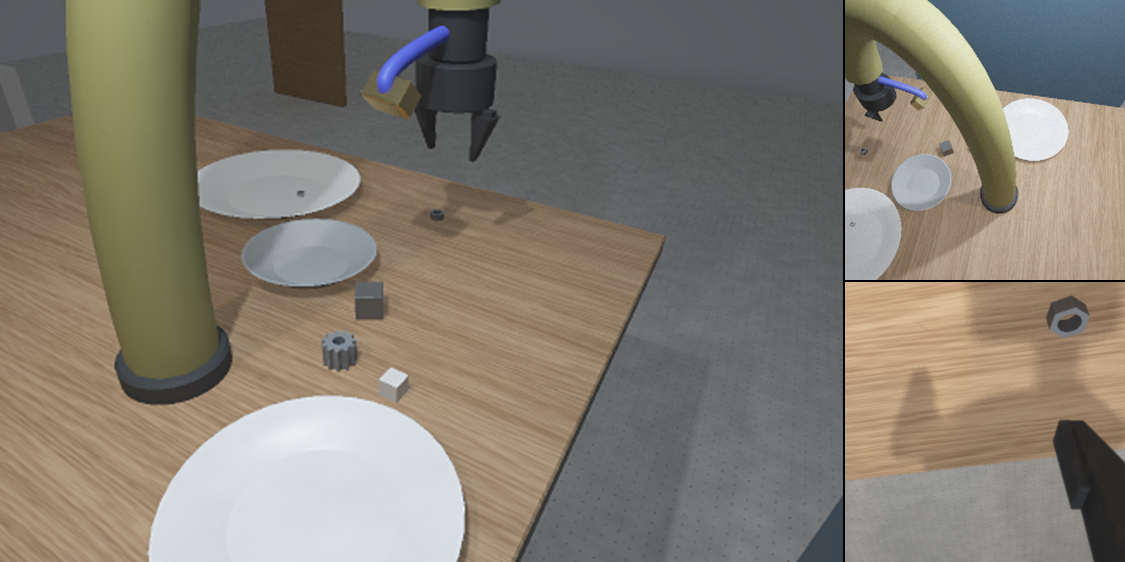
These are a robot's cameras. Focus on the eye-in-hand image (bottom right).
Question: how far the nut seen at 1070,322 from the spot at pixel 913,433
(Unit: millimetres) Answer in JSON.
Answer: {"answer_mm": 111}

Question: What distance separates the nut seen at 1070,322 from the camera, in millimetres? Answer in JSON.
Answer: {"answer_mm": 265}

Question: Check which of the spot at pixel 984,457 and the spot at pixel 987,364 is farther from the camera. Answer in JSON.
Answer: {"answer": "spot at pixel 984,457"}

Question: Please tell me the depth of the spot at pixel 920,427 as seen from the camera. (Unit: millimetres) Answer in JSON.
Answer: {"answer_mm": 317}

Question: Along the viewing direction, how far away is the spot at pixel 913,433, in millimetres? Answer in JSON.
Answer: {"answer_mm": 320}

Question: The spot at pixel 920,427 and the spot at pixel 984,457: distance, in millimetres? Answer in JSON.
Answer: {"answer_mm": 50}

